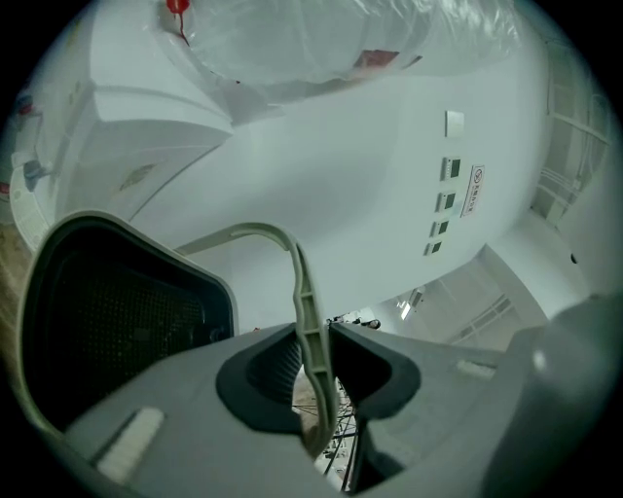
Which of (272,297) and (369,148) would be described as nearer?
(369,148)

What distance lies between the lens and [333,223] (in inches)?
17.24

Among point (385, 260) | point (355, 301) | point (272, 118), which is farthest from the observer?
point (355, 301)

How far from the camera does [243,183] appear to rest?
322 mm

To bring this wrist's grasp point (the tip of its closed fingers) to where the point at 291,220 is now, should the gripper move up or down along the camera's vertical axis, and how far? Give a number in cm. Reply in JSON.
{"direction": "up", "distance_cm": 13.5}

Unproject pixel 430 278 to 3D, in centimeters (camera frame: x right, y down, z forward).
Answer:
(74.4, 19.3, 78.6)

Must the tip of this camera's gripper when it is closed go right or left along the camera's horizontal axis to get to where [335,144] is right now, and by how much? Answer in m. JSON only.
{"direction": "right", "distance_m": 0.040}

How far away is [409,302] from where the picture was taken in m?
3.643

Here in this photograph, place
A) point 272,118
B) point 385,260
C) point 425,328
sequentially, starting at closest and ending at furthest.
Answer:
1. point 272,118
2. point 385,260
3. point 425,328

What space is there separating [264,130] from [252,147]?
0.146ft

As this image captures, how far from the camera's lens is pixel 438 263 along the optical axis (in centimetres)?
68.9

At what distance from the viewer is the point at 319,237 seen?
466mm

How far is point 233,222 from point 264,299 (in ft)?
1.324

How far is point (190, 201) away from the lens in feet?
1.045

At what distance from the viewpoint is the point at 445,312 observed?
2.723 metres

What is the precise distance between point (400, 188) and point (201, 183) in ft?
1.802

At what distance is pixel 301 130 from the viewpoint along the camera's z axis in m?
0.268

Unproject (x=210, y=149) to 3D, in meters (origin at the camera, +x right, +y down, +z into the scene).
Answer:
(-0.235, -0.226, 0.254)

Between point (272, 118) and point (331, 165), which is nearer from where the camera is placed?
point (272, 118)

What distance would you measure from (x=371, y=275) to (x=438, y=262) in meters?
0.442

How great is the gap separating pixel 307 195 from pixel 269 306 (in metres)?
0.576

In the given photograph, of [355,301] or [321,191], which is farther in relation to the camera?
[355,301]

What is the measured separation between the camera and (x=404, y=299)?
3.690 metres

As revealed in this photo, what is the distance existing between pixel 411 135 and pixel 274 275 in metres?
0.628

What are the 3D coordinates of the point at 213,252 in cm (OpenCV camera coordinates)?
(-34.0, 1.3, 43.8)

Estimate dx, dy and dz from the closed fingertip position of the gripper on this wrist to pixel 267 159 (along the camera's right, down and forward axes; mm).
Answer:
(-116, -259, 187)

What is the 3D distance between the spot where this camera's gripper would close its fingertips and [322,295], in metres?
0.600
